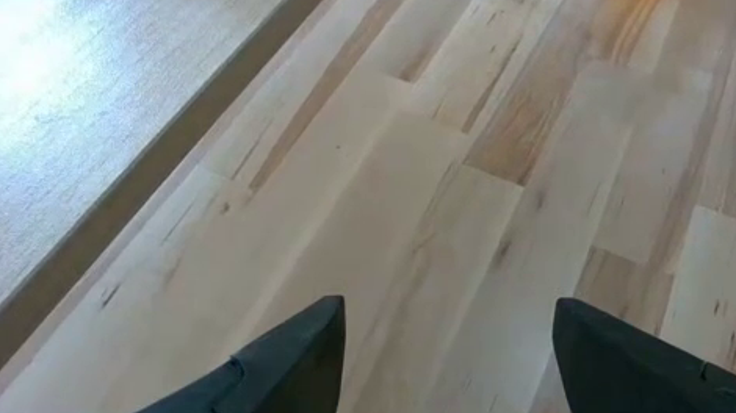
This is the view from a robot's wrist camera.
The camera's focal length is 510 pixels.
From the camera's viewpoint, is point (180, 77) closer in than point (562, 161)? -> Yes.
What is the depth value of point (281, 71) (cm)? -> About 34.4 centimeters.
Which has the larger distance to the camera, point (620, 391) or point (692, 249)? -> Point (692, 249).
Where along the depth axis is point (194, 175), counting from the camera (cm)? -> About 30.5 centimeters.
